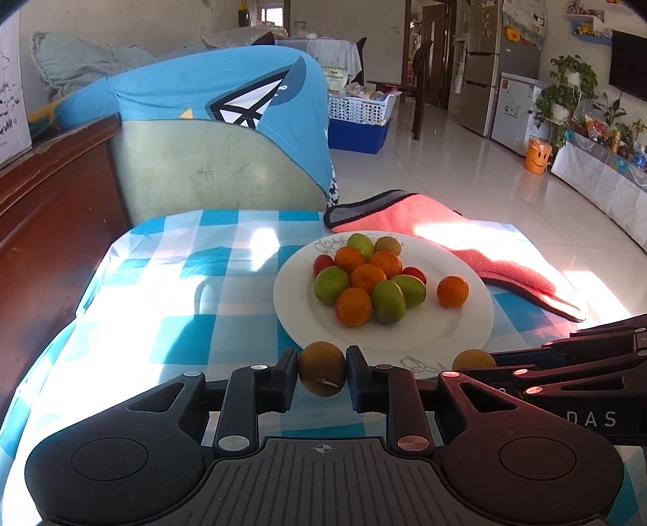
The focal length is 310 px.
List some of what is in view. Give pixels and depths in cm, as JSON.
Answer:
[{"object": "brownish round fruit", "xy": [322, 368], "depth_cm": 13.4}]

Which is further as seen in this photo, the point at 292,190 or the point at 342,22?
the point at 342,22

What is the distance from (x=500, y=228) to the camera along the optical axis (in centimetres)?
42.1

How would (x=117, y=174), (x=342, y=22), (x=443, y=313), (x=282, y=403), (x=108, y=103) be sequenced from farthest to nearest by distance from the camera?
(x=342, y=22), (x=117, y=174), (x=108, y=103), (x=443, y=313), (x=282, y=403)

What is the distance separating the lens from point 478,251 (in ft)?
1.048

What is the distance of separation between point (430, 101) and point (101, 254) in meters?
4.704

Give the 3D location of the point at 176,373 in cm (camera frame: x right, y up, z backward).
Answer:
(-11.7, -8.6, -21.2)

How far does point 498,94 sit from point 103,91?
3.138 m

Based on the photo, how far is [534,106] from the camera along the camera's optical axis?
1.858 meters

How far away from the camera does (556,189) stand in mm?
1690

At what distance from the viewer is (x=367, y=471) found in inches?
1.95

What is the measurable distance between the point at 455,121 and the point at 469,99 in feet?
1.360

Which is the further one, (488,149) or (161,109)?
(488,149)

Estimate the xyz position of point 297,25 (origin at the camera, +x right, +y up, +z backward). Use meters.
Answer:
(-0.391, 3.527, -3.523)

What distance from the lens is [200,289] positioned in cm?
29.6

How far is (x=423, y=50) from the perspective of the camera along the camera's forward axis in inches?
70.09

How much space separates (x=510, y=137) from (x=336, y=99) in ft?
5.764

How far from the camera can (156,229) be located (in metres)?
0.394
